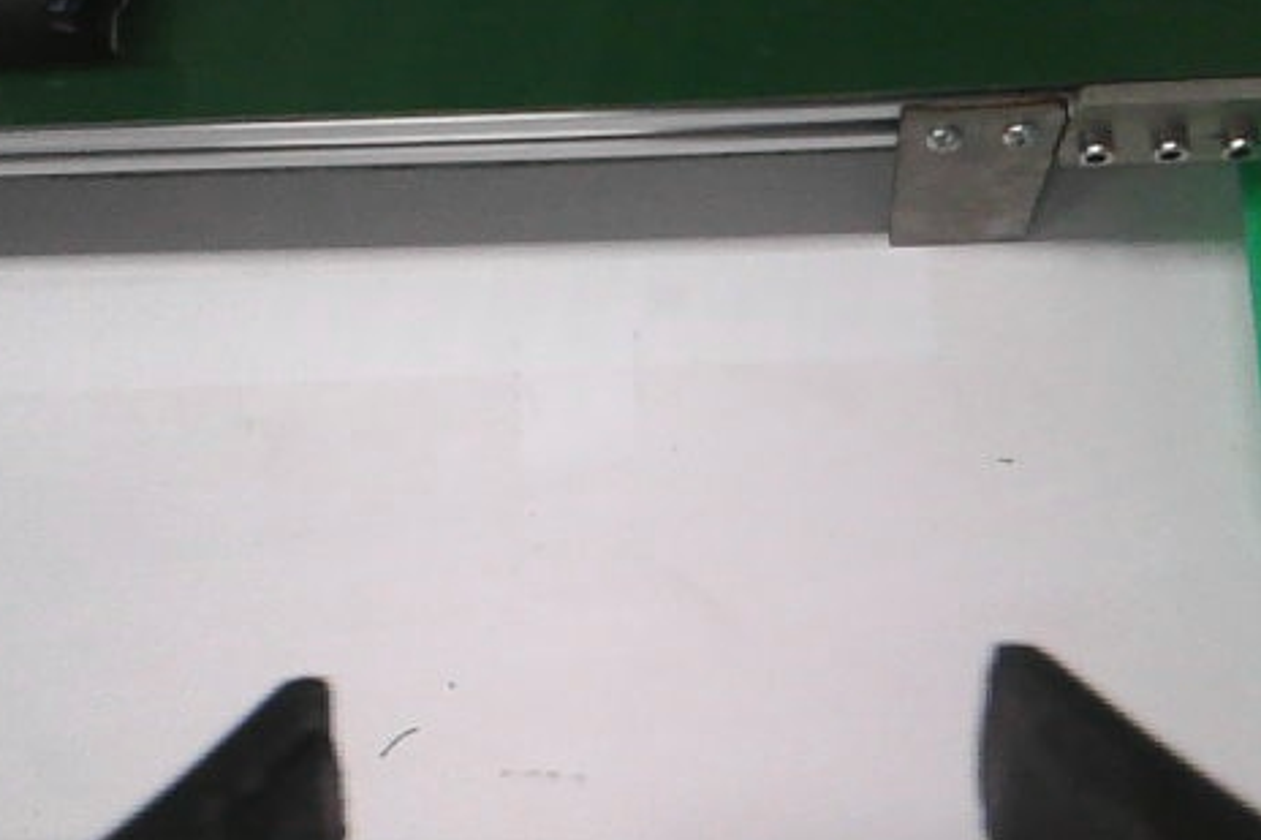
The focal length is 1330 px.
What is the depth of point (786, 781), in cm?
30.0
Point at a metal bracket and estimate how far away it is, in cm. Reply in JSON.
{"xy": [971, 159], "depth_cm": 28.6}
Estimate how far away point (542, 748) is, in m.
0.308
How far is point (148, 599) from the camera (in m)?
0.329
